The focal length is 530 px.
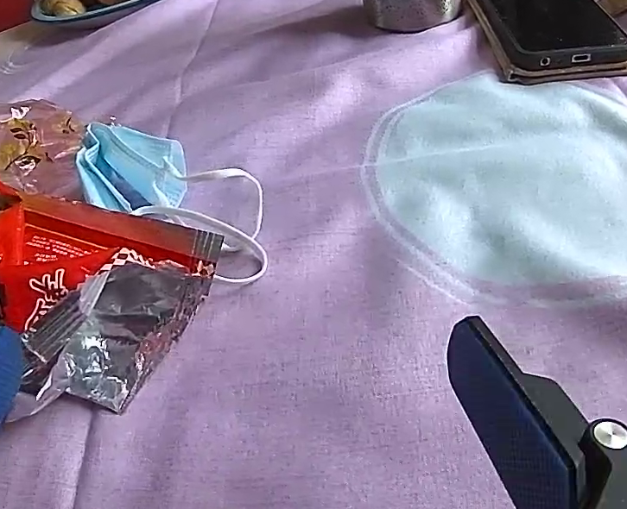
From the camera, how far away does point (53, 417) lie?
0.566 feet

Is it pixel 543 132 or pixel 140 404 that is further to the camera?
pixel 543 132

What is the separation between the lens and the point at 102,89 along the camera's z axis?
0.354 metres

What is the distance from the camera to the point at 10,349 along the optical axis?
0.101m

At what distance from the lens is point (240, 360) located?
0.592 feet

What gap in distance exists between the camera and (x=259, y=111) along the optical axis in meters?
0.287

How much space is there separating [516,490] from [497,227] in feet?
0.420

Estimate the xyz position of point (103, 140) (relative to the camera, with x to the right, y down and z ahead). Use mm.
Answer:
(-101, -54, 238)

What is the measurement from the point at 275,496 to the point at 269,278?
0.282 ft

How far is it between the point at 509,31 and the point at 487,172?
0.118m

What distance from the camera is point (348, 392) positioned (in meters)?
0.165

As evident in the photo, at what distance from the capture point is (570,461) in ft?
0.238

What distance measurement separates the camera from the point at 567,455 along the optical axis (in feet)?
0.241

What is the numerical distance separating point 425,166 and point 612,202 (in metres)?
0.085

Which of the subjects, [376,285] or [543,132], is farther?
[543,132]

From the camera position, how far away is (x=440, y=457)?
144 mm

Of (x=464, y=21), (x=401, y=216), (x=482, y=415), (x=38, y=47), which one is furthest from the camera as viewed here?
(x=38, y=47)

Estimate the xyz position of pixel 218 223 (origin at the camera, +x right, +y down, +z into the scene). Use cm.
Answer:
(-4.1, -1.3, 22.4)

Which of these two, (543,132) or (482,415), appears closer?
(482,415)

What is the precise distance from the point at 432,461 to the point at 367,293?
6.7 cm

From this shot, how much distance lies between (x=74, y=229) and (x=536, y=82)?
23.5 centimetres

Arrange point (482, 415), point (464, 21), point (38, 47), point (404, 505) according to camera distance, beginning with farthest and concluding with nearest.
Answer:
point (38, 47)
point (464, 21)
point (404, 505)
point (482, 415)

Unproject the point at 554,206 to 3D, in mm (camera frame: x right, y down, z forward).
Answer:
(97, -16, 198)
